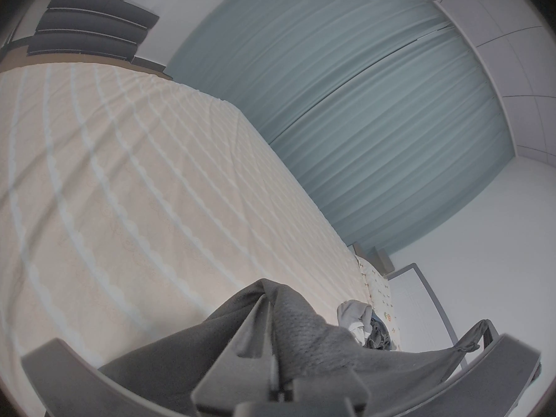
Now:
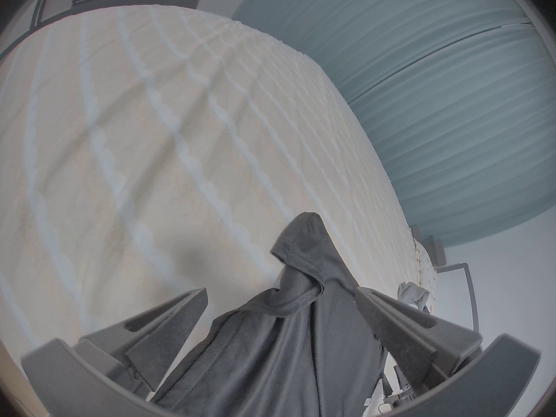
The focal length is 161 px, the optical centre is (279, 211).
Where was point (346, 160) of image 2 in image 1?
[249, 196]
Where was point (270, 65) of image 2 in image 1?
[170, 115]
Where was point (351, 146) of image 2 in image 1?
[259, 182]
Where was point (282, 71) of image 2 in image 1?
[183, 120]
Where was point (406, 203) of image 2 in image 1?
[341, 224]
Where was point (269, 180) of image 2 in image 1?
[135, 227]
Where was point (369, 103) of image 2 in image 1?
[290, 139]
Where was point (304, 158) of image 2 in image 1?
[184, 201]
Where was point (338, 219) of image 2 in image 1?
[226, 256]
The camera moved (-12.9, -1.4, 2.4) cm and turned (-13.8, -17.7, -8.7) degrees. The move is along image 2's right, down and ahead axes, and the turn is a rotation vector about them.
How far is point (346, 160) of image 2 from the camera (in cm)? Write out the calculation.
Same point in image 1: (249, 196)
Lens distortion: too large to triangulate
Depth by eye ≈ 45.2 cm
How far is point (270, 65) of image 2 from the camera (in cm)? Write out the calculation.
Same point in image 1: (170, 115)
Lens distortion: too large to triangulate
Depth by eye ≈ 34.6 cm
